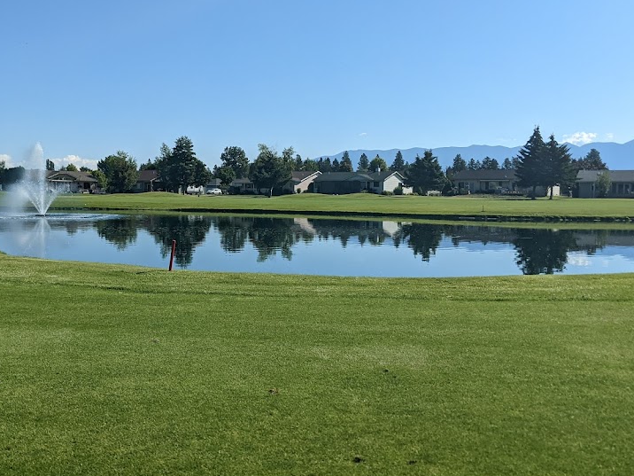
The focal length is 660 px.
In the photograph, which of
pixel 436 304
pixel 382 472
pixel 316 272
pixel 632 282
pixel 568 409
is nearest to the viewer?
pixel 382 472

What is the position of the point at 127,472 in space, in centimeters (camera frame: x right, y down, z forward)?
(-136, 168, 466)

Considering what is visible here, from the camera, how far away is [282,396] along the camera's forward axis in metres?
6.16

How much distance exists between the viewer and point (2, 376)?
21.7ft

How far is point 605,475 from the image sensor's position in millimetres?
4783

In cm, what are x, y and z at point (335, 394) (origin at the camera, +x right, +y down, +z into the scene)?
(17, 149, 629)

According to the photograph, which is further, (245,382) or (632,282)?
(632,282)

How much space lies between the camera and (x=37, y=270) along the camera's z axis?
50.6 feet

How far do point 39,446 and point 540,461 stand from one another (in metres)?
3.80

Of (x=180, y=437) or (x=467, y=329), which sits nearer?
(x=180, y=437)

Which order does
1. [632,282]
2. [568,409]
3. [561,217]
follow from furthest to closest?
[561,217] → [632,282] → [568,409]

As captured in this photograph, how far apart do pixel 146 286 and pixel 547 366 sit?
819 centimetres

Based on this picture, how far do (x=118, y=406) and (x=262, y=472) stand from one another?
182 cm

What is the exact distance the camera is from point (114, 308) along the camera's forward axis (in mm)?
10498

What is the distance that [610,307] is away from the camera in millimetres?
11258

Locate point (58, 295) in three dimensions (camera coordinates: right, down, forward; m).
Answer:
(-4.70, 1.05, 11.69)

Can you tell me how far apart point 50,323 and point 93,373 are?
9.66 ft

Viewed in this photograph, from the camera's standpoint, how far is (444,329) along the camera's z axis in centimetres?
915

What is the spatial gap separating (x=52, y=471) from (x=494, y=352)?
5138 mm

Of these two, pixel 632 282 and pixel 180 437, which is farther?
pixel 632 282

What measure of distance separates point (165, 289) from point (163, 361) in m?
5.59

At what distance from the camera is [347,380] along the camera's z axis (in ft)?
22.1

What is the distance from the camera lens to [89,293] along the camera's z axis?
1203 centimetres
